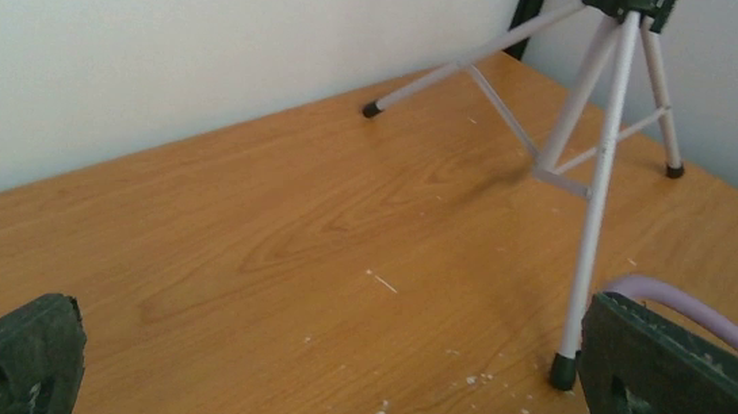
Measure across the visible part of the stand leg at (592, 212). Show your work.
Actual size ≈ 30.5 cm
Edges: (560, 389), (628, 15)
Size in the image = √((628 − 560)² + (389 − 15)²) = 380 px
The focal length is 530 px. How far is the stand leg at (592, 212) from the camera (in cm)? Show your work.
Depth = focal length × actual size / size in the image = 530 × 30.5 / 380 = 42.5 cm
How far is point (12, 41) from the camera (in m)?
0.451
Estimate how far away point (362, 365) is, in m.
0.416
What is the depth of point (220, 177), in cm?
56.7
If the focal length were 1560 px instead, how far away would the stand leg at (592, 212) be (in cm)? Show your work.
Depth = focal length × actual size / size in the image = 1560 × 30.5 / 380 = 125.2 cm
